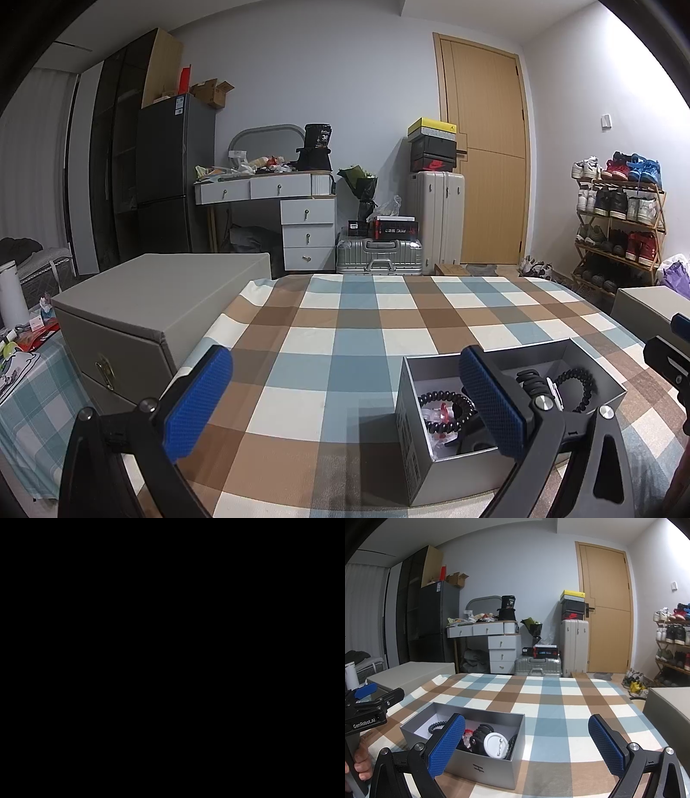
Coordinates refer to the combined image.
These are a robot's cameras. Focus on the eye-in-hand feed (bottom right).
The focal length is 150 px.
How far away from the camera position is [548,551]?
180.7cm

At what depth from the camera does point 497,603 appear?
80.03 inches

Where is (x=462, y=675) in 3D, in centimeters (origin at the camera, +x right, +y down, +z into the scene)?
(-24.1, 7.3, 60.7)

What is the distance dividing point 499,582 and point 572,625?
1291 mm

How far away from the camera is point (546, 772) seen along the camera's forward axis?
0.516 feet

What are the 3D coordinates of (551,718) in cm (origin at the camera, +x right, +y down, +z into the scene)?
(7.2, 13.2, 29.8)

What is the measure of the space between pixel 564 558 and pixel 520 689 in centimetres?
220.7

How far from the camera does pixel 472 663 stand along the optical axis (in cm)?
196.1

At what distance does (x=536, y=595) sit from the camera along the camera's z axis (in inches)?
77.86

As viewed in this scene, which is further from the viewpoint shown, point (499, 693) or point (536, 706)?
point (499, 693)

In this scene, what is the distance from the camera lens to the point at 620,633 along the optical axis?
183.1 centimetres

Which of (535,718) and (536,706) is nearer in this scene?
(535,718)

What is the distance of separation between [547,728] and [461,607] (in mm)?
2402

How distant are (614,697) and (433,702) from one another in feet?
1.556

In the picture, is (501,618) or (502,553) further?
(502,553)

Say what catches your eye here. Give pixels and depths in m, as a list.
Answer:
- white round badge (495, 748): 0.181 m
- black clip (480, 737): 0.185 m
- large grey drawer box (411, 674): 0.501 m
- open grey box (480, 766): 0.129 m

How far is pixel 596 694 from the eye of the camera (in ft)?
1.302

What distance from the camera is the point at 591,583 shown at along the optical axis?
178.7cm
